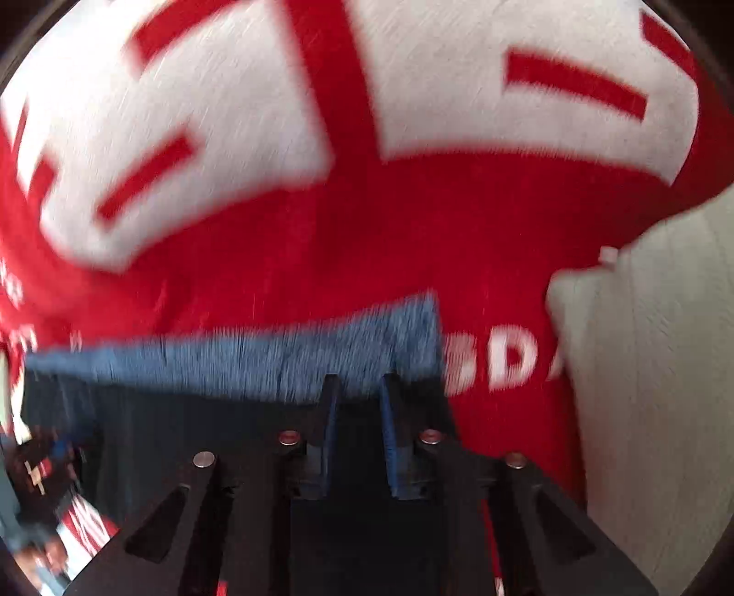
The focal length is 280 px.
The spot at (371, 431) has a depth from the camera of 11.6 centimeters.
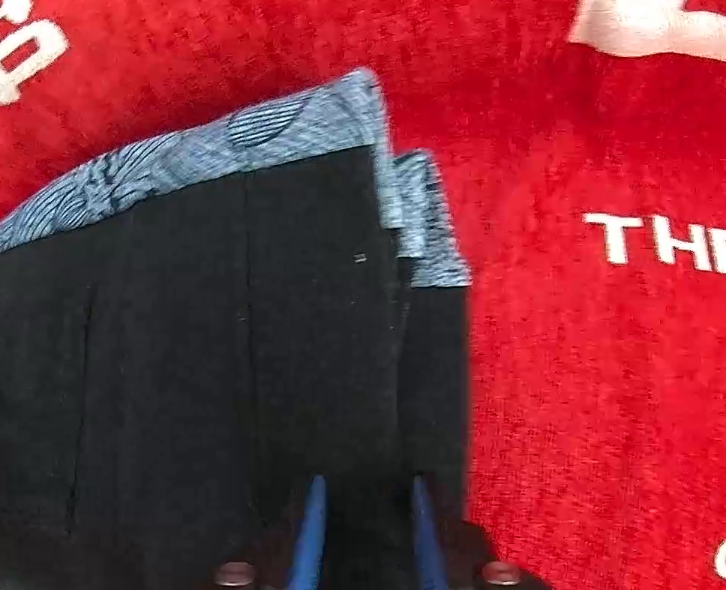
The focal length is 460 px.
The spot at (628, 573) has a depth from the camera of 18.0 centimeters.
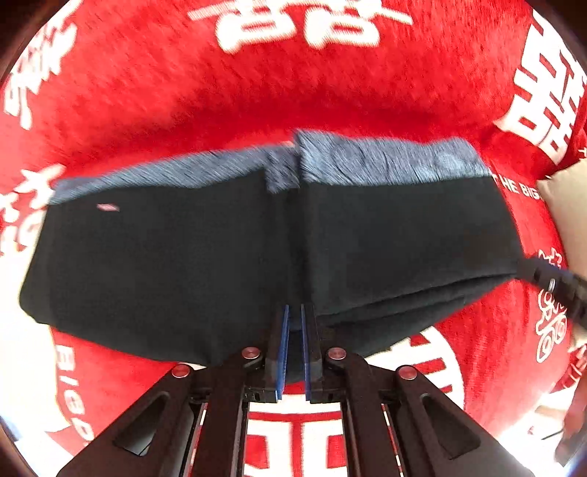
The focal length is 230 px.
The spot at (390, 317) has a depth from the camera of 16.1 centimeters.
